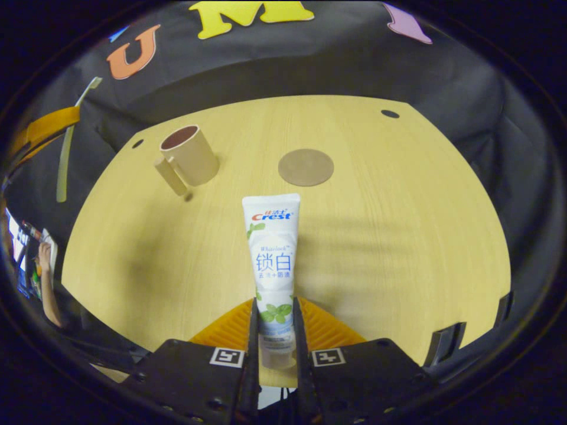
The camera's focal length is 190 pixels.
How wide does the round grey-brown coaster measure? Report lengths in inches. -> approx. 3.5 in
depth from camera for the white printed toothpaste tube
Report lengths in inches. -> approx. 4.9 in
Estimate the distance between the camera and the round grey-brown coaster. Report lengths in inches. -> approx. 11.5 in
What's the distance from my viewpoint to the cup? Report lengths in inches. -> approx. 10.1 in
